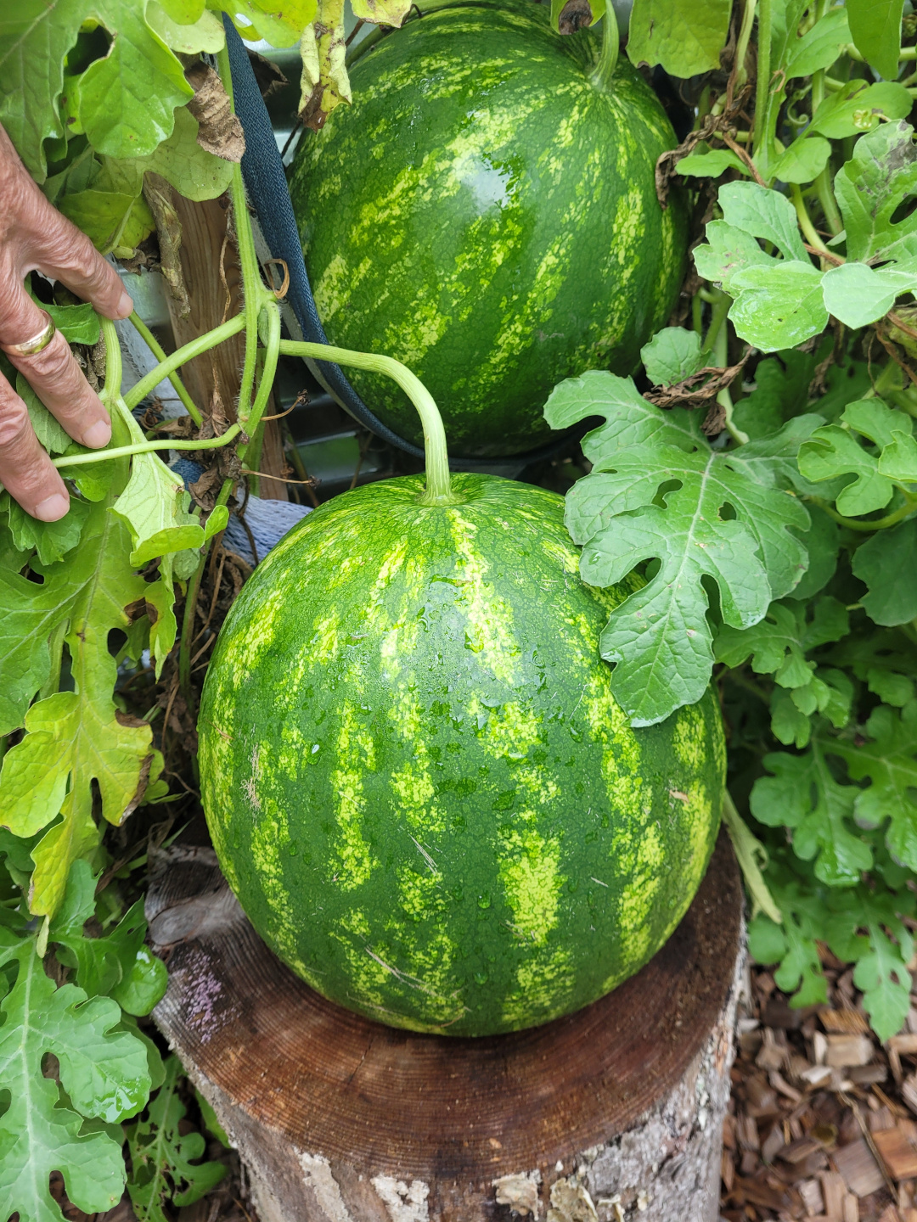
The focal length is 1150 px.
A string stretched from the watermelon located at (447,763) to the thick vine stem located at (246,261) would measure 245 millimetres.
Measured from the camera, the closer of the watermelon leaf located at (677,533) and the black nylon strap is the watermelon leaf.
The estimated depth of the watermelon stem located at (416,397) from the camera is 497 millimetres.
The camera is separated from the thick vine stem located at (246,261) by 517 millimetres.
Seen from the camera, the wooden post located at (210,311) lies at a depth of 618 millimetres.
